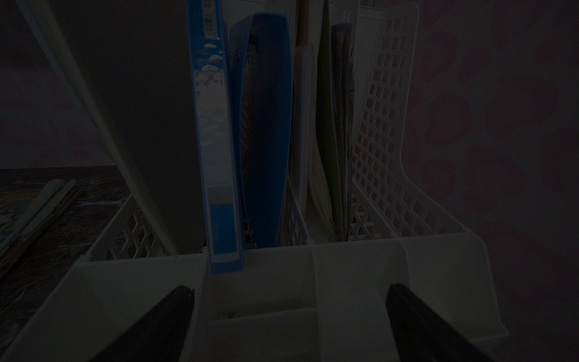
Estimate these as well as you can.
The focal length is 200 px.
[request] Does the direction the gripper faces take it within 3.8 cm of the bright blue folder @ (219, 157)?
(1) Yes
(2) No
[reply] (2)
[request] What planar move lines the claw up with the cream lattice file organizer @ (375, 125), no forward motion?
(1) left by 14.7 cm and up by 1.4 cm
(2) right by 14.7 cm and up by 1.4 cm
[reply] (2)
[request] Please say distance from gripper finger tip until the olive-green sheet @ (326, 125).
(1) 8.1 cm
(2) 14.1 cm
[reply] (2)
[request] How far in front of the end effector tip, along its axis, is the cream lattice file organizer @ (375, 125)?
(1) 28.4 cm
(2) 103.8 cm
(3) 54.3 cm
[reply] (1)
